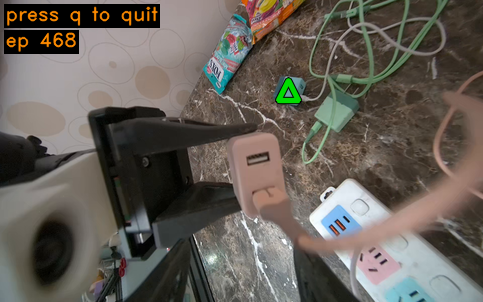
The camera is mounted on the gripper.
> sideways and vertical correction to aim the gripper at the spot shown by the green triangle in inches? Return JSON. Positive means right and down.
{"right_in": 3.4, "down_in": -1.6}
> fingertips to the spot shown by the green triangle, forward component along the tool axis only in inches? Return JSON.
{"answer_in": 9.7}
